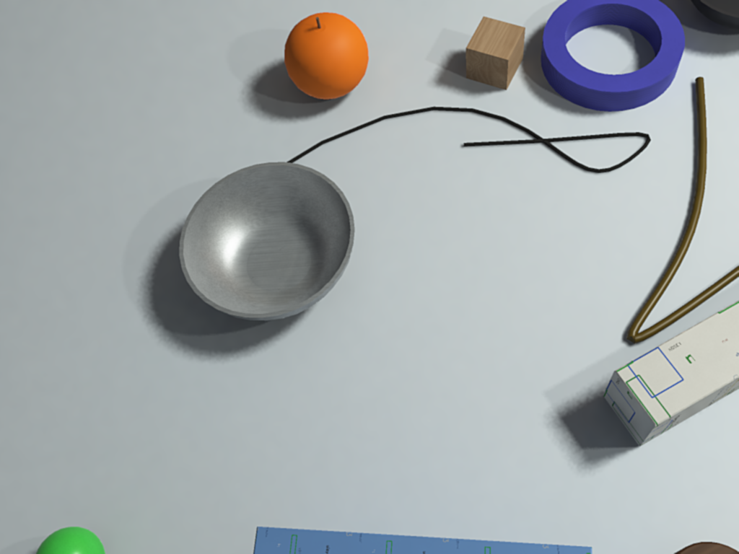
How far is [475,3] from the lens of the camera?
69.4 cm

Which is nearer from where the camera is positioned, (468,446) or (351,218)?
(468,446)

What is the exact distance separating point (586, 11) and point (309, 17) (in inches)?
9.08

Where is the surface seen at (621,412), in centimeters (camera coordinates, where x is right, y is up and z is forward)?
(16.4, -8.8, 50.3)

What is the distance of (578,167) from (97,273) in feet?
1.274

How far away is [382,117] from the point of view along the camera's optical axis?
0.646 metres

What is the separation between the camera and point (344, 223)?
57.2cm

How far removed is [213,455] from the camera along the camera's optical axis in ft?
1.757

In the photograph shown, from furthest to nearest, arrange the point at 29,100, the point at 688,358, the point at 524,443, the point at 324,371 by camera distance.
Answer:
the point at 29,100 → the point at 324,371 → the point at 524,443 → the point at 688,358

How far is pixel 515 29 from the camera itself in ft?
2.058

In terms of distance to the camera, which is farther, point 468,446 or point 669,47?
point 669,47

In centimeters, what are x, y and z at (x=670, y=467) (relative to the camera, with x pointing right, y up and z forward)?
(19.3, -12.2, 49.6)

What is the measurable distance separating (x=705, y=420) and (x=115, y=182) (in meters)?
0.490

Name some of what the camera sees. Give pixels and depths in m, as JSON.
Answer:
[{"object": "cube", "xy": [495, 53], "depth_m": 0.619}]

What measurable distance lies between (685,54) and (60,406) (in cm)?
56.7

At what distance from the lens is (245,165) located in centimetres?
64.4

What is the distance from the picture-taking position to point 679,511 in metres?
0.483

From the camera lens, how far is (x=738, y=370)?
469mm
